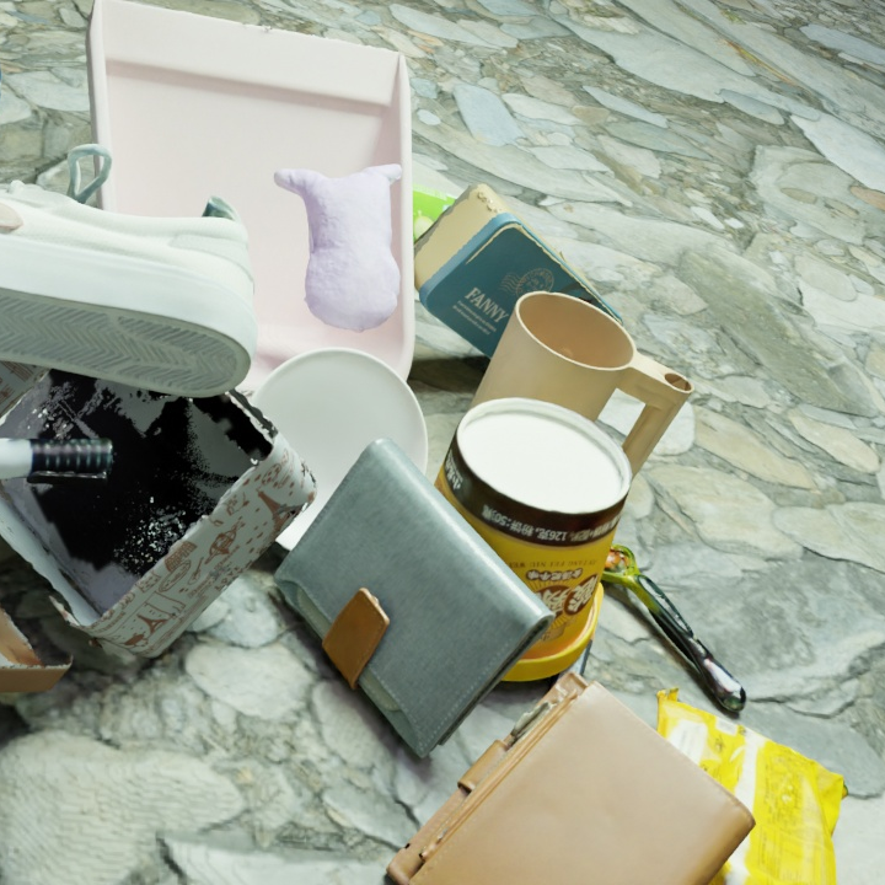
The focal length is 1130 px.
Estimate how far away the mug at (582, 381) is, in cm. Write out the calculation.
Edges: (499, 339), (677, 415)
Actual size ≈ 12.9 cm
Size in the image = √((677 - 499)² + (415 - 339)²) = 194 px
Depth = focal length · actual size / size in the image = 1130 · 12.9 / 194 = 75.1 cm
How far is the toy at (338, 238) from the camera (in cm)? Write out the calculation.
Edges: (357, 171), (357, 332)
Actual size ≈ 10.0 cm
Size in the image = 332 - 171 = 161 px
Depth = focal length · actual size / size in the image = 1130 · 10.0 / 161 = 70.2 cm
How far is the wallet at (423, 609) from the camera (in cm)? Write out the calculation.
Edges: (324, 504), (494, 686)
Actual size ≈ 12.5 cm
Size in the image = √((494 - 324)² + (686 - 504)²) = 249 px
Depth = focal length · actual size / size in the image = 1130 · 12.5 / 249 = 56.7 cm
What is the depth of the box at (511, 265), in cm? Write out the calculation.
Edges: (476, 184), (618, 322)
Actual size ≈ 14.0 cm
Size in the image = √((618 - 476)² + (322 - 184)²) = 198 px
Depth = focal length · actual size / size in the image = 1130 · 14.0 / 198 = 79.9 cm
